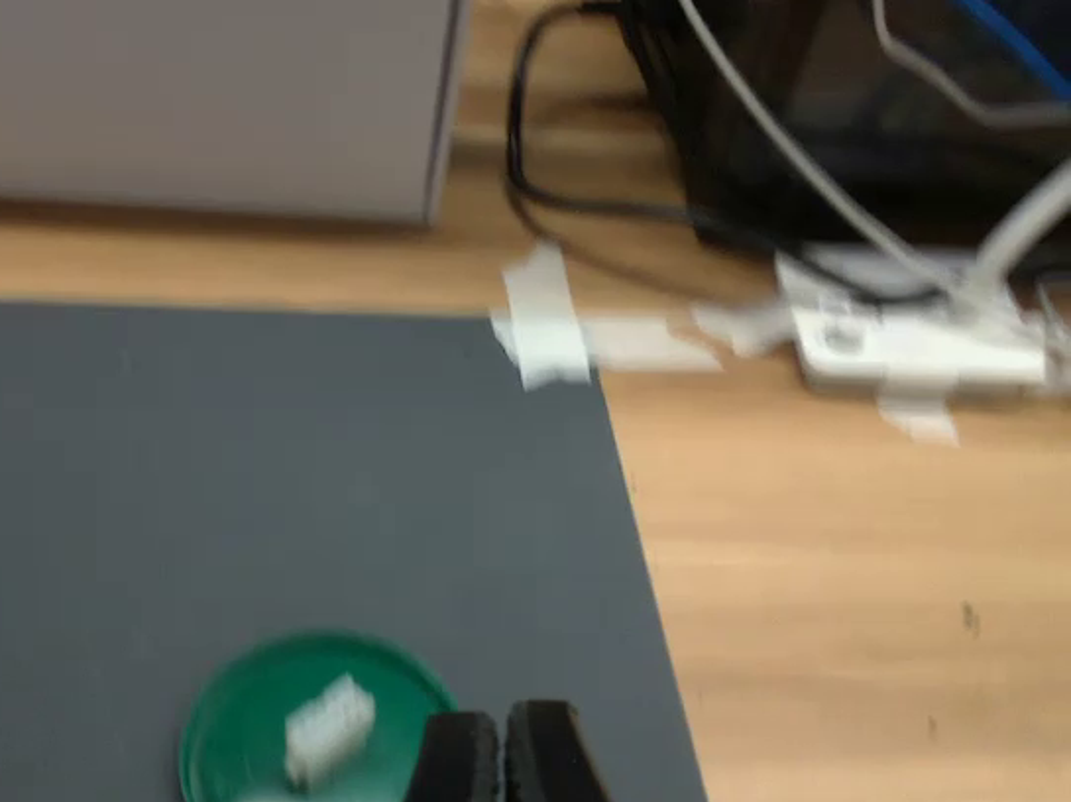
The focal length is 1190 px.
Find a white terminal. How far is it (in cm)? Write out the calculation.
Position in the image: (327, 732)
Opposite edges: (285, 764), (370, 697)
Size in pixels = √((370 - 285)² + (764 - 697)²) = 108 px
True size ≈ 3.3 cm
Depth = focal length × true size / size in pixels = 1190 × 3.3 / 108 = 36.4 cm
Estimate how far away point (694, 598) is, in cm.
42.3
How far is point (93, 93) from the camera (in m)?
0.496
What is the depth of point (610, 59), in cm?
68.2
